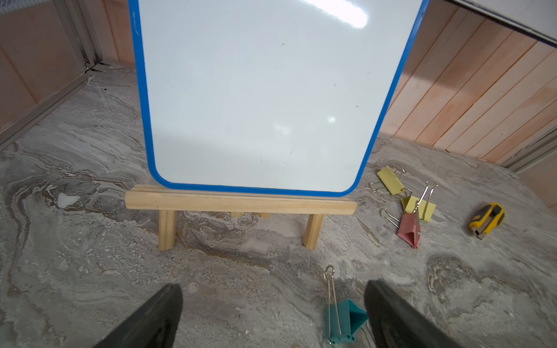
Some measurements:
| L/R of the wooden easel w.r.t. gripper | Left. |
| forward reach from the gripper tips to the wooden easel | 7.9 cm. |
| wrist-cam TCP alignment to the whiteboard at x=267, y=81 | 0.5 cm left; 8.2 cm up. |
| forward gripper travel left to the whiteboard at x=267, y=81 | 10.5 cm. |
